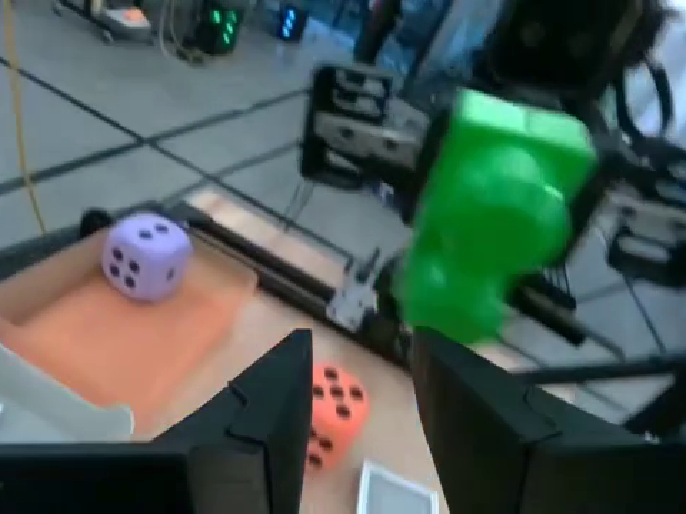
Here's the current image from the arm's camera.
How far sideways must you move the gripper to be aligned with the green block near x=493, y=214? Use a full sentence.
For the fingers to line up with the green block near x=493, y=214, the hand should shift 2.9 cm right.
